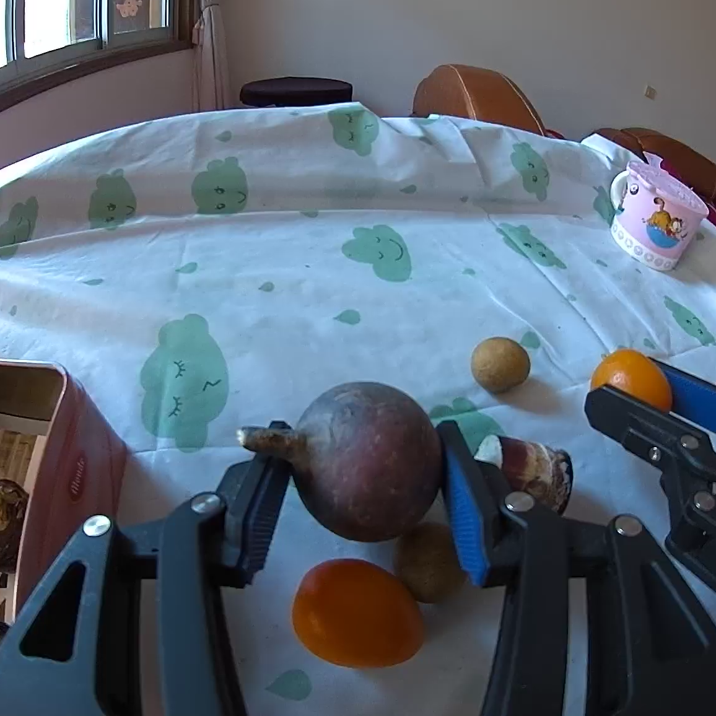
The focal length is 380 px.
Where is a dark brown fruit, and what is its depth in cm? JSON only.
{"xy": [365, 454], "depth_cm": 9.2}
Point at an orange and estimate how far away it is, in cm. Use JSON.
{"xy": [354, 614], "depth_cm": 7.9}
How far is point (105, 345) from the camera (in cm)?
16.1
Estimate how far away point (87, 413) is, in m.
0.101
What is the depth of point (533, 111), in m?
1.045
